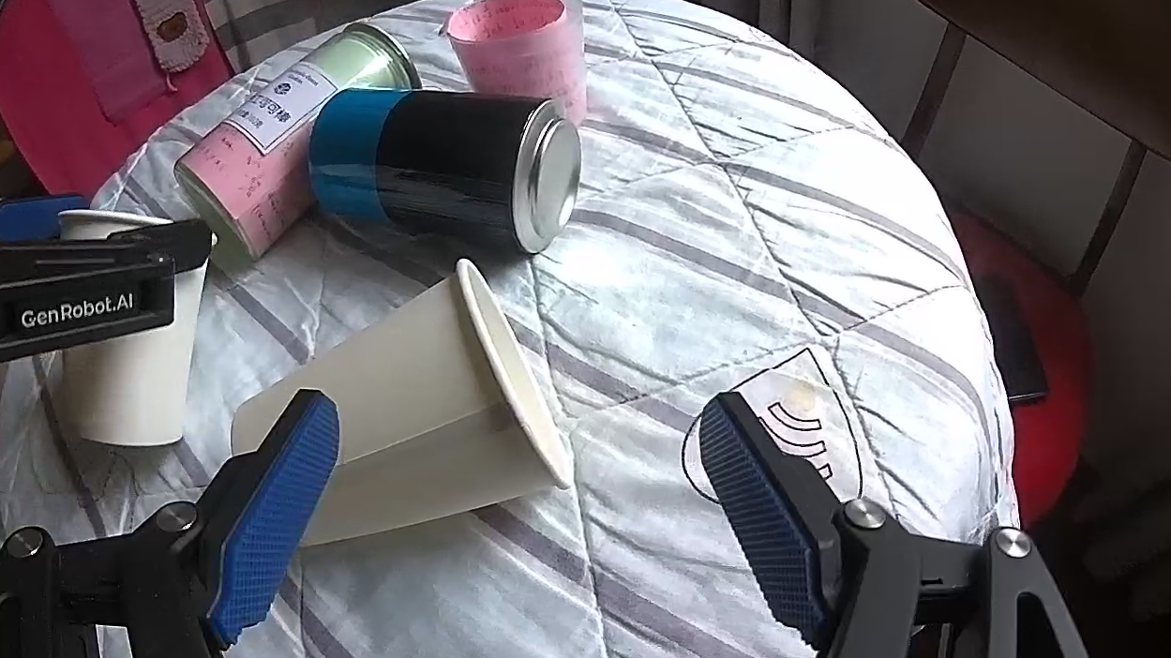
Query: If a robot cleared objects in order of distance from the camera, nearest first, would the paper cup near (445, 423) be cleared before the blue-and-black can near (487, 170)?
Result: Yes
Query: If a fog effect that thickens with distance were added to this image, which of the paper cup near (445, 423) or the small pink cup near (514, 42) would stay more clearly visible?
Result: The paper cup
